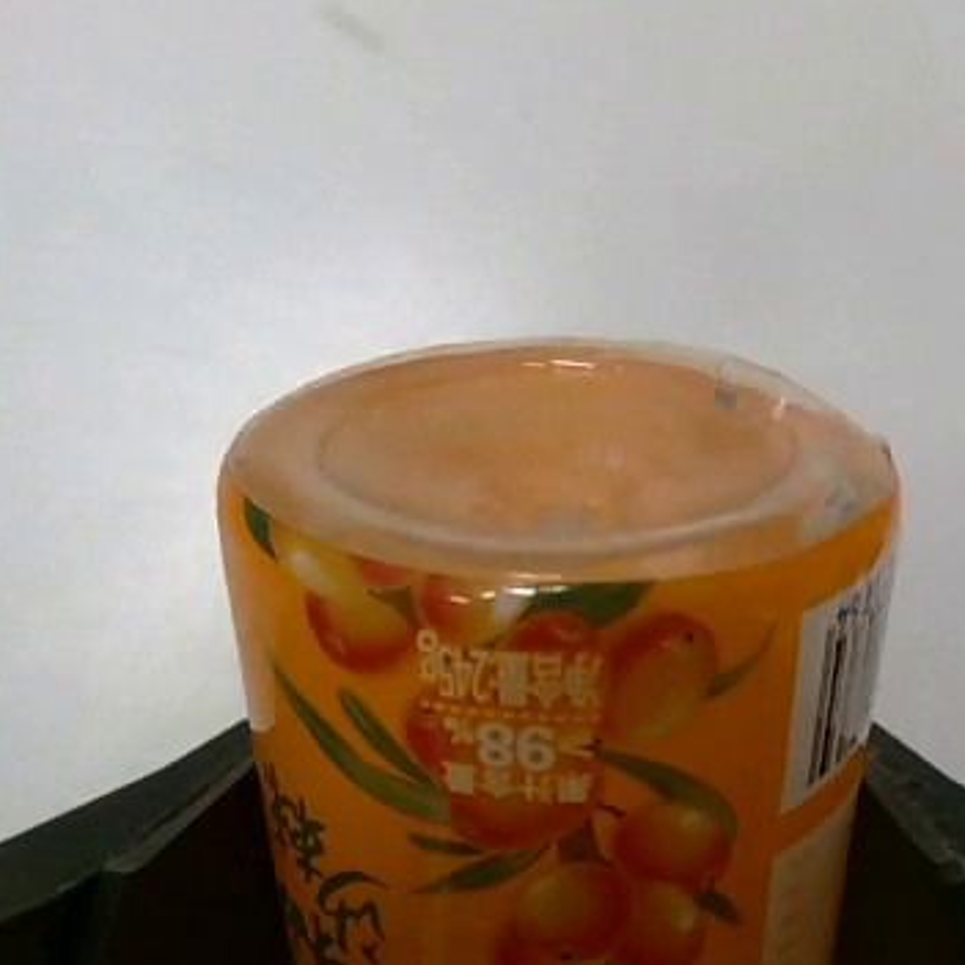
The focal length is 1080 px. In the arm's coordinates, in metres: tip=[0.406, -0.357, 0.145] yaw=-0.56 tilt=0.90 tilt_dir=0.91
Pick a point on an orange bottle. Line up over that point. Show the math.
Orange bottle: at (562, 586)
Spot straight below the gripper: (567, 717)
Offset right in the image ≈ -0.006 m
Offset up in the image ≈ 0.017 m
Image right, in the arm's axes = (cos(yaw), sin(yaw)) = (cos(-0.56), sin(-0.56)) = (0.847, -0.531)
Image up, in the arm's axes = (-sin(yaw), cos(yaw)) = (0.531, 0.847)
Move = offset right × image right + offset up × image up = -0.006 × (0.847, -0.531) + 0.017 × (0.531, 0.847) = (0.004, 0.018) m
Goal = tip + move = (0.406, -0.357) + (0.004, 0.018) = (0.410, -0.339) m
Length of the move = √(0.004² + 0.018²) = 0.018 m
Lined up to begin with (within 0.02 m)? 0.018 < 0.02, so yes
